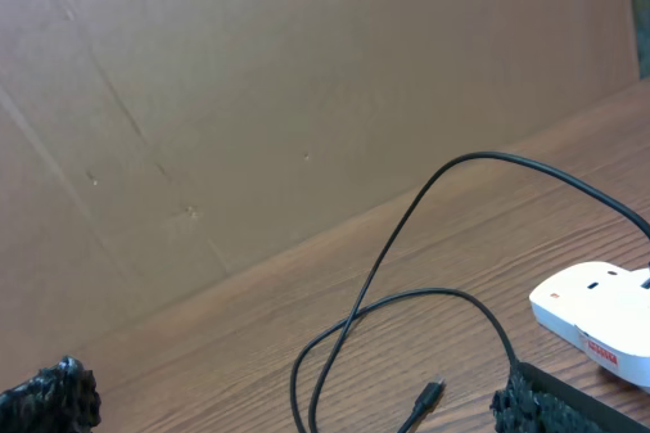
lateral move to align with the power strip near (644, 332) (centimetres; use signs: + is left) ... -18.1
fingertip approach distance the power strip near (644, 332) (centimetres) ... 10.7
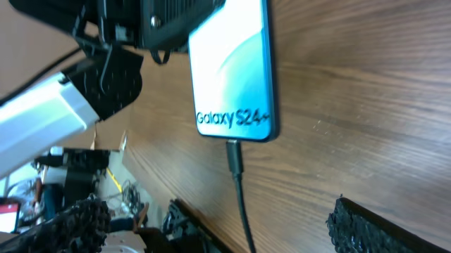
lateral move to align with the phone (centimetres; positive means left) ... -0.3
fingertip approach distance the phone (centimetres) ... 6.3
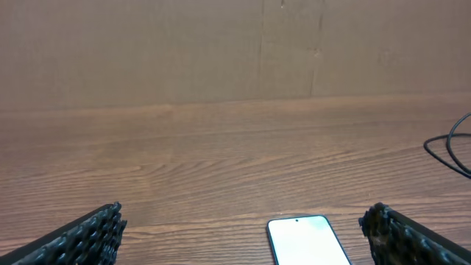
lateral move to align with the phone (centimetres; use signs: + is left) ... -7.9
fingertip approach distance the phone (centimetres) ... 11.6
